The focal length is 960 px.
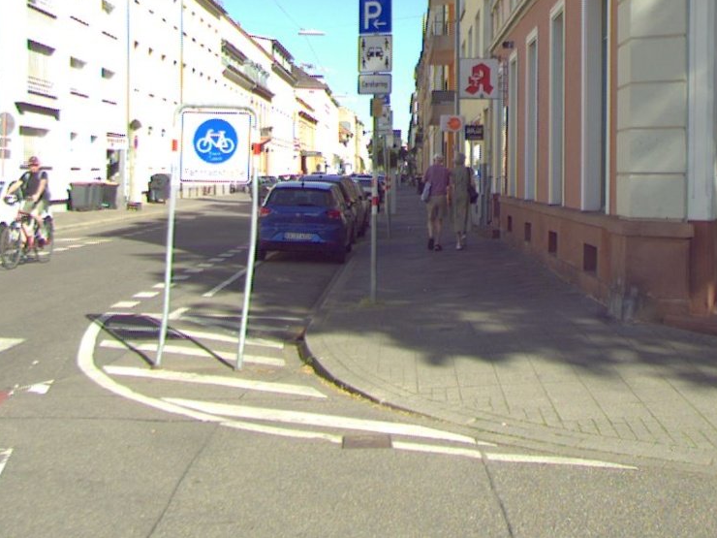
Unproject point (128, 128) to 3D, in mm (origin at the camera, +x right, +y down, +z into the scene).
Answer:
(-10279, -6160, 44009)

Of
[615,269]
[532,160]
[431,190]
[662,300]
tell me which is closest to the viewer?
[662,300]

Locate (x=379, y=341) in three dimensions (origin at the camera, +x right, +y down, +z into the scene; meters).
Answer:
(0.20, 0.60, 8.44)

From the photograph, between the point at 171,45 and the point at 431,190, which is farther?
the point at 171,45

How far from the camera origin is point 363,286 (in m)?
12.6

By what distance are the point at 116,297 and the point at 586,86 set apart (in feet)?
21.0

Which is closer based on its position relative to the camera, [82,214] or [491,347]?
[491,347]

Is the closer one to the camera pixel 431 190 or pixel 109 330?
pixel 109 330

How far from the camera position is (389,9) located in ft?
35.1

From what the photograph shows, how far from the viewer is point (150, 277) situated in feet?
48.1

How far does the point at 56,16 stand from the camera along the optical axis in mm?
34370

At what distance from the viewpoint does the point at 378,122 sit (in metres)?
22.1

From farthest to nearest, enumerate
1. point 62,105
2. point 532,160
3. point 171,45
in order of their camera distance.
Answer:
point 171,45, point 62,105, point 532,160

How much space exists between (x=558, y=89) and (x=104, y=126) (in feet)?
99.3

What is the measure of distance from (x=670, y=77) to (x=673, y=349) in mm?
2468

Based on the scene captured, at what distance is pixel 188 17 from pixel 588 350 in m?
52.4

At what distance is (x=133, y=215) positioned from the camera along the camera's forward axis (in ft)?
114

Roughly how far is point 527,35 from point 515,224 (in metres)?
3.49

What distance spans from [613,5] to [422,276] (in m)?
4.93

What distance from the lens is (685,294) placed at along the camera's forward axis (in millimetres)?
8405

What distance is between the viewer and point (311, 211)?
1749 cm

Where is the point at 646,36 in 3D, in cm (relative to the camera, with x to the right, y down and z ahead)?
(263, -203, 845)

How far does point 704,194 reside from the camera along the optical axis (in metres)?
8.31
